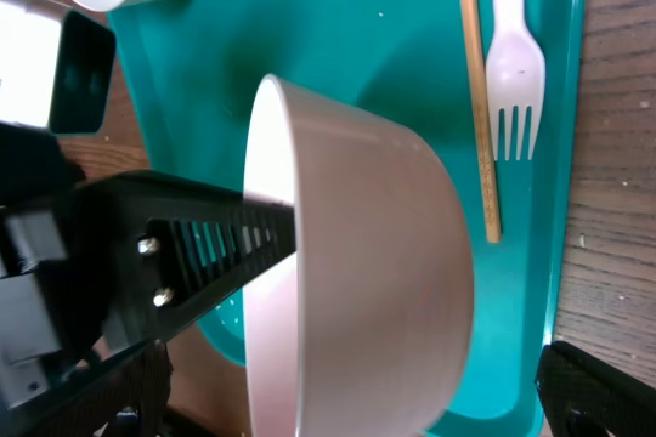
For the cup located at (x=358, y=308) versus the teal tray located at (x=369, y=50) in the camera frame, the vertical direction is down.
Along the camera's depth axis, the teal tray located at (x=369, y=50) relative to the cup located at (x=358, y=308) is farther.
